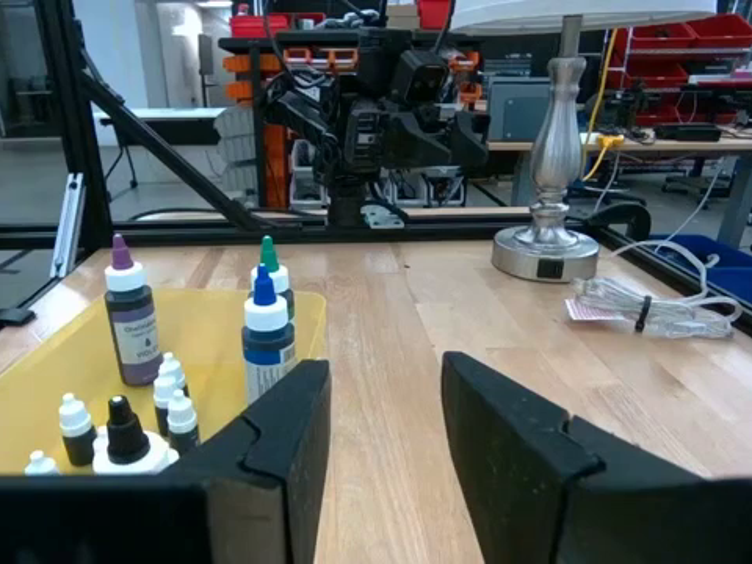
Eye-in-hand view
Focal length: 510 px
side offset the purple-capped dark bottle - left: 167 mm
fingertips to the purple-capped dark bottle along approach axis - 248 mm
